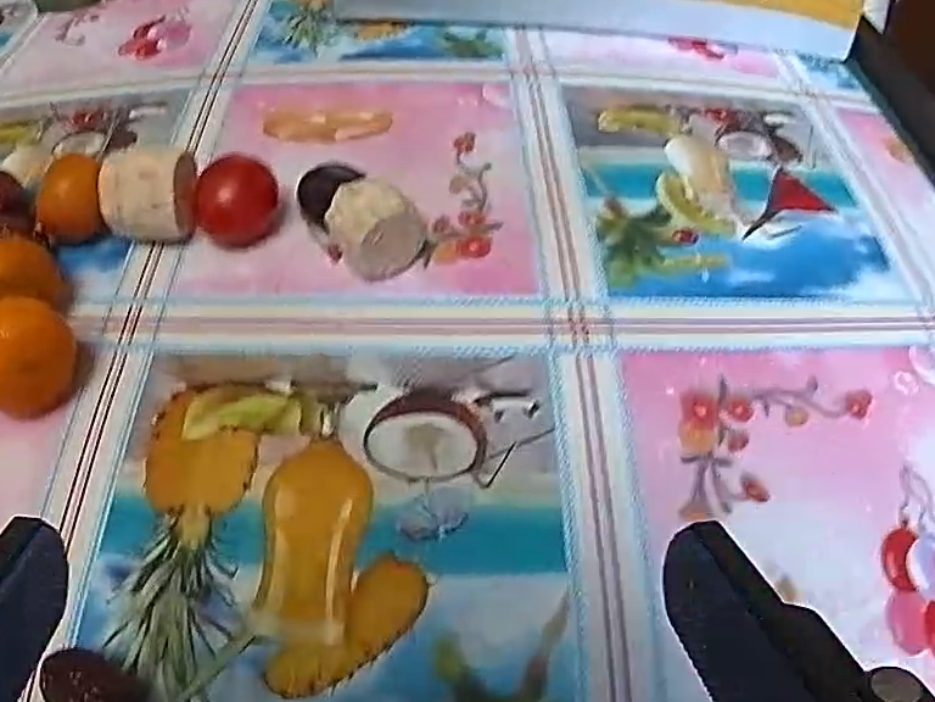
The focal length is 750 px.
Question: In this wrist-camera shot, is the red tomato at pixel (236, 209) to the right or the left of the dark round fruit at pixel (94, 692)?
Answer: right

Question: For reaching the dark round fruit at pixel (94, 692), does the red tomato at pixel (236, 209) go up or down in the picture?
Answer: down

Question: Which way in the image, up or down, should the robot move the dark round fruit at pixel (94, 692) to put it at the beige chunk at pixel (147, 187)?
Answer: up

Question: Is the red tomato at pixel (236, 209) broader than 4 cm?
Answer: No

Question: Horizontally speaking, does the beige chunk need to move left or right to be in the middle of the image?
Answer: right

Question: Look at the dark round fruit at pixel (94, 692). Is the red tomato at pixel (236, 209) farther from the camera than that, or closer?
Answer: farther

